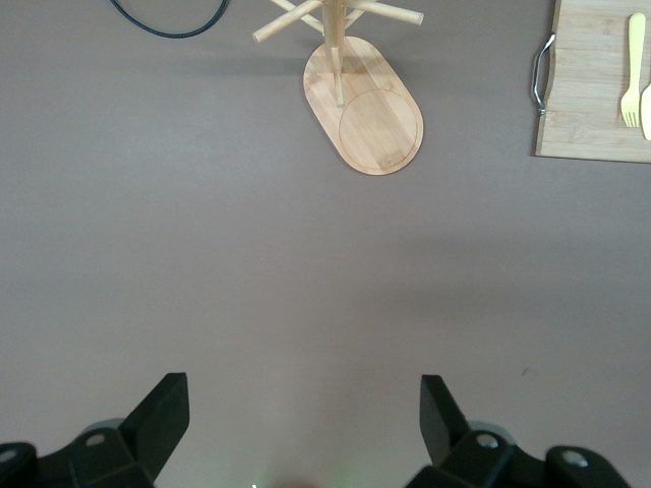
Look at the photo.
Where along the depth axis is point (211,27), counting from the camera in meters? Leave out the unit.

0.591

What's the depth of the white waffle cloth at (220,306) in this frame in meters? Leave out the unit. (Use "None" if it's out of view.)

None

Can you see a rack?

yes

